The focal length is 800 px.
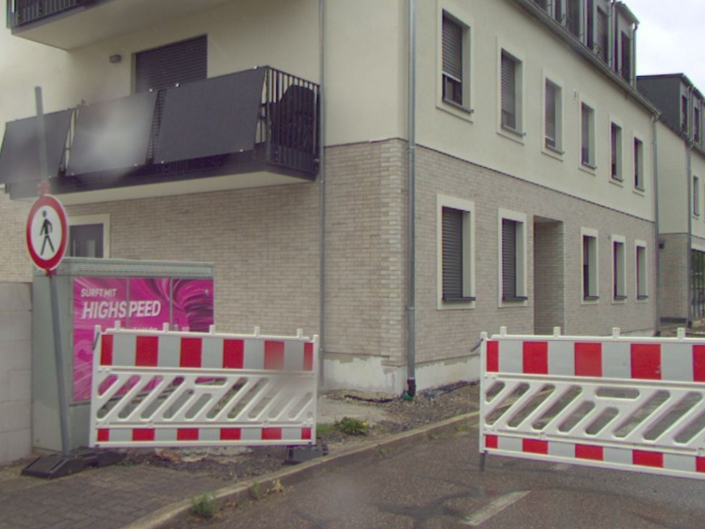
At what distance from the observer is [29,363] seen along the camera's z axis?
6594 mm

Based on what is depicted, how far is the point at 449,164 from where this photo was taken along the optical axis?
1247 cm

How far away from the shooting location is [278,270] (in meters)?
12.0

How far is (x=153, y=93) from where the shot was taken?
11500 mm

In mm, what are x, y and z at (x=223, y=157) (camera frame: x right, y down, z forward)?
(-1762, -1412, 10929)

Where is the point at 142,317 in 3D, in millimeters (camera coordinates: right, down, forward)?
(-1879, 470, 7053)

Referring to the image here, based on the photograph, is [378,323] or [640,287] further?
[640,287]

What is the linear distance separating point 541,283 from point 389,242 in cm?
754

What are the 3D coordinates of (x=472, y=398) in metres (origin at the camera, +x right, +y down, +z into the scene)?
(1.55, 1.73, 11.27)

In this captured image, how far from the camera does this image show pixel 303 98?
37.2ft

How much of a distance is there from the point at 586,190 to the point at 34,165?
1200 centimetres

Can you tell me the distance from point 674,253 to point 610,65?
11827 mm

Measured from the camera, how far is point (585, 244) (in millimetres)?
18658

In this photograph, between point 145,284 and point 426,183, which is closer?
point 145,284

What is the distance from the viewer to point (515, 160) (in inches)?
590

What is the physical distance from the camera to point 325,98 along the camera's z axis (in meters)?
11.6

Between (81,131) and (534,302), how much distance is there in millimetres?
8705

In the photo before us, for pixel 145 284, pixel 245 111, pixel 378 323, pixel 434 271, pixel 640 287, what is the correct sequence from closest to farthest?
1. pixel 145 284
2. pixel 245 111
3. pixel 378 323
4. pixel 434 271
5. pixel 640 287

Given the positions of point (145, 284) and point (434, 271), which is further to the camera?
point (434, 271)

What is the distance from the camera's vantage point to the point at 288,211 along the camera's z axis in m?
11.9

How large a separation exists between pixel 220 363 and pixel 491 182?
8.06m

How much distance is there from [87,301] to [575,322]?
13206mm

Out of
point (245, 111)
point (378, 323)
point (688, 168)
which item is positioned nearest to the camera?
point (245, 111)
